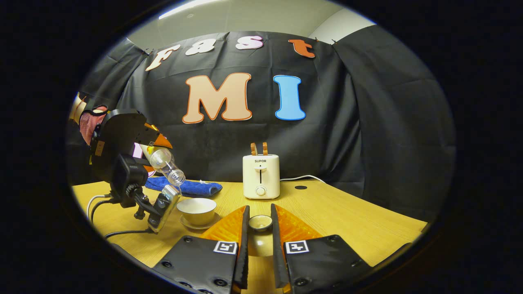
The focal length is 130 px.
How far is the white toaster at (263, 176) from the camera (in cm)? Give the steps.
Real size ≈ 13.5 cm
Edges: (242, 176), (279, 176)
Size in the image = 279 - 242 = 37 px
Depth = focal length · real size / size in the image = 130 · 13.5 / 37 = 47.4 cm
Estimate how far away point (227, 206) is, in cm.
38.4
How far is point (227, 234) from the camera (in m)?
0.082
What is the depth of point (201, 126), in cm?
68.4
